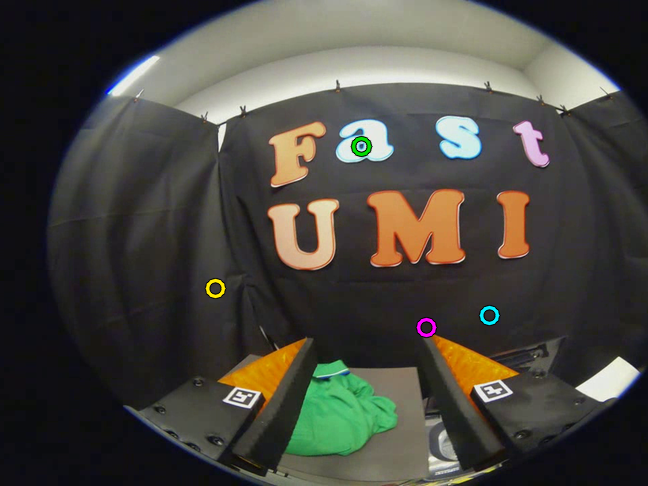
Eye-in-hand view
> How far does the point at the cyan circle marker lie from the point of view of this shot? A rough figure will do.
71 cm
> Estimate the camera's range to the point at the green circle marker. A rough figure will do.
85 cm
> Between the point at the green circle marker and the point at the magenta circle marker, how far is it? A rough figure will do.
93 cm
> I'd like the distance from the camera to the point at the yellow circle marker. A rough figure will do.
91 cm
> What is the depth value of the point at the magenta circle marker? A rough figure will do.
81 cm
